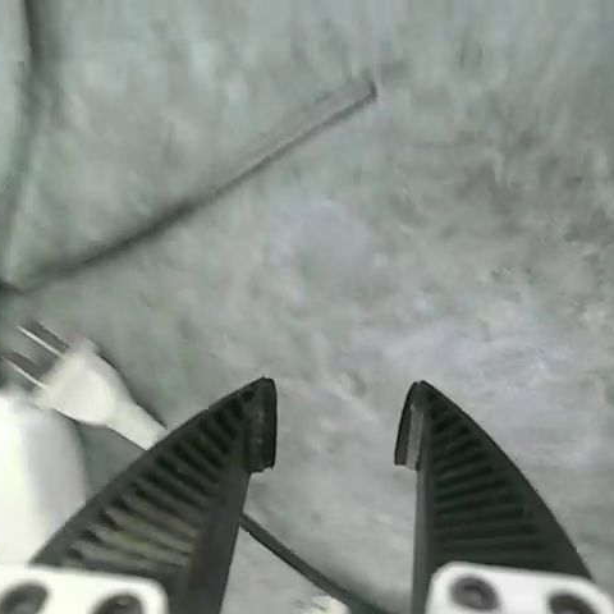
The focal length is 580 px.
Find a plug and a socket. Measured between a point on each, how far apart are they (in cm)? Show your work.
Plug: pixel (95, 388), depth ≈ 17.7 cm
Socket: pixel (10, 491), depth ≈ 16.6 cm
Gap across the image ≈ 3.5 cm
Depth gap = 17.7 - 16.6 = 1.1 cm
Total distance = √(gap across the image² + depth gap²) = √(3.5² + 1.1²) = 3.7 cm
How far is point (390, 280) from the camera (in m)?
0.170
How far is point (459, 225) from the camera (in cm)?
16.4
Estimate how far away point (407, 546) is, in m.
0.204
